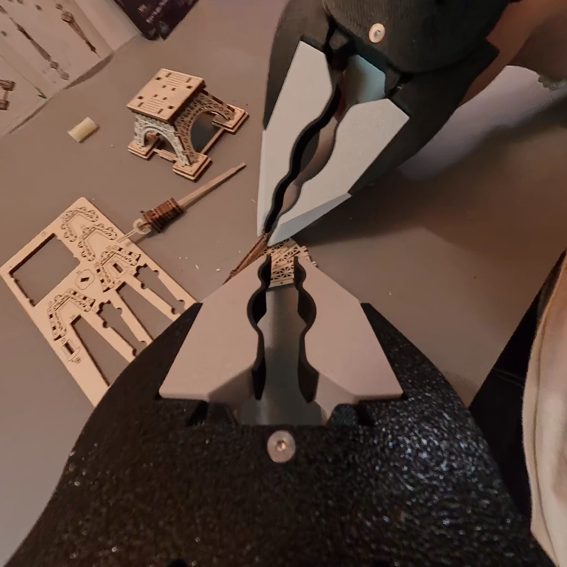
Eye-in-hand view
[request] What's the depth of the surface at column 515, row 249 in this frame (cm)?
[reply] 15.0
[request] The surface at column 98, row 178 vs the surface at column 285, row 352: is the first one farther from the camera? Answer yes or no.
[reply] yes
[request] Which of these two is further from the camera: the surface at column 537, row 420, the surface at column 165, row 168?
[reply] surface at column 165, row 168
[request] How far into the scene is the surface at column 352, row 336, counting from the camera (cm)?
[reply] 8.2
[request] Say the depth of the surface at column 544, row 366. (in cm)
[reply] 16.2
